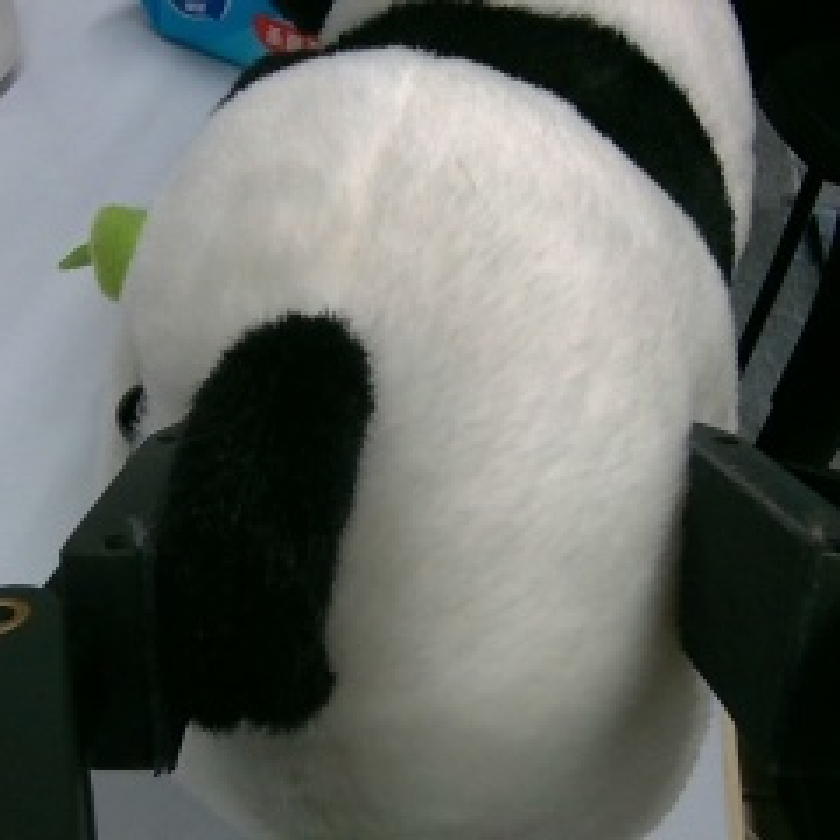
Planning a pinch grasp on the black ear at (x=260, y=495): how wide is it in meters? Format: JSON
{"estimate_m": 0.018}
how big is the black ear at (x=260, y=495) lengthwise
(in meters) Format: JSON
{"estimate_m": 0.043}
How much distance separates the camera from the plush panda in meters? Format: JSON
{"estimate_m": 0.081}
